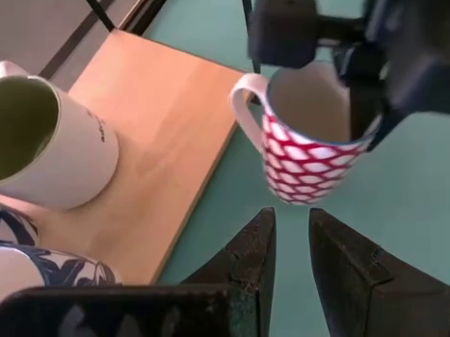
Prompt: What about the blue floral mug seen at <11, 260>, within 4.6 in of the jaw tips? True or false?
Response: false

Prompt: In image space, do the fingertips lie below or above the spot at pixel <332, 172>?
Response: below

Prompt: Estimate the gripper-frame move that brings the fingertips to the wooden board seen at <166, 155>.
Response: left by 4.3 in, then down by 1.7 in, then forward by 8.1 in

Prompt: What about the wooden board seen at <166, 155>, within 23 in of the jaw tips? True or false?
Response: true

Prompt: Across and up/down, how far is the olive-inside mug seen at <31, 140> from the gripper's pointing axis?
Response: left by 9.2 in, then down by 0.8 in

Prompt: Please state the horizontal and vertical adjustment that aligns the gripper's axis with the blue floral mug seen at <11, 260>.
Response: left by 6.5 in, then down by 2.5 in

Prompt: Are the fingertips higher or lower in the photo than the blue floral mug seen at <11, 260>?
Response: higher

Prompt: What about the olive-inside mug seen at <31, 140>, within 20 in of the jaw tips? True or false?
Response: true

